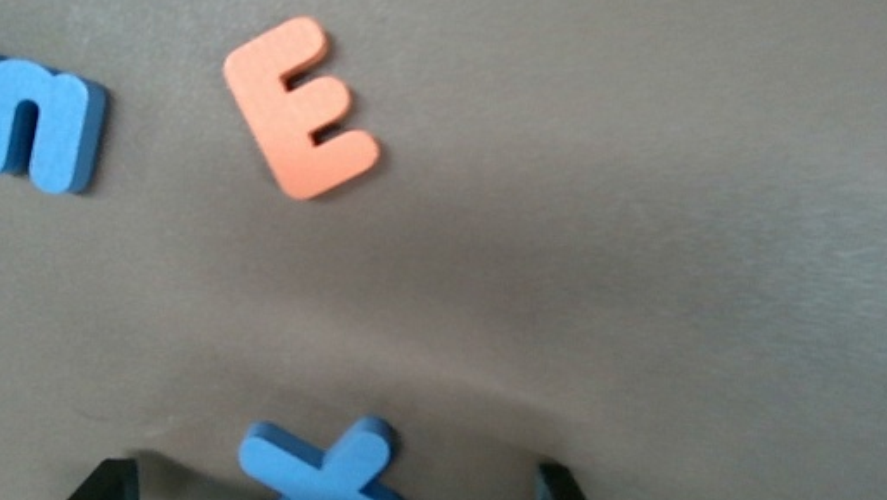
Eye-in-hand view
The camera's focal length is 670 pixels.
If this photo were mirrored horizontally, would the blue plus at pixel (329,487) appear to the right or left of the blue letter at pixel (14,115)?
[A] right
[B] left
B
Would the blue plus at pixel (329,487) have a smaller row number than the blue letter at pixel (14,115) in an image array where row 0 is the top?
[A] yes
[B] no
B
If the orange letter at pixel (282,118) started tipping sideways toward the blue letter at pixel (14,115), which side of the orange letter at pixel (282,118), left or right as the camera sees it, would need a brace?
[A] right
[B] left
B
If the items were listed from top to bottom as they appear in the image, would the blue letter at pixel (14,115) come after the blue plus at pixel (329,487)?
[A] yes
[B] no
B
